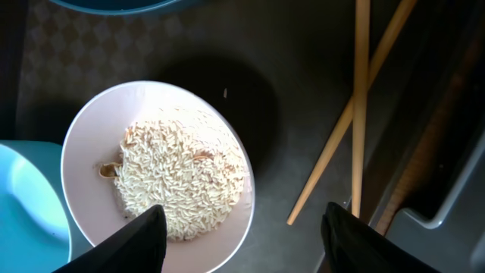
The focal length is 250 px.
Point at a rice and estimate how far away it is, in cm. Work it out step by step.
Pixel: (180, 173)
Endpoints: (120, 142), (237, 201)
Size in the image = √((237 − 120)² + (201 − 142)²) = 131 px
True size ≈ 9.4 cm
Depth = focal length × true size / size in the image = 250 × 9.4 / 131 = 17.9 cm
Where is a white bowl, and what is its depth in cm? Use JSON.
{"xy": [115, 108], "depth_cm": 14.9}
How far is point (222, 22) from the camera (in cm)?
16.2
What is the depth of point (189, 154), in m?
0.172
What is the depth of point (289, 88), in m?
0.161
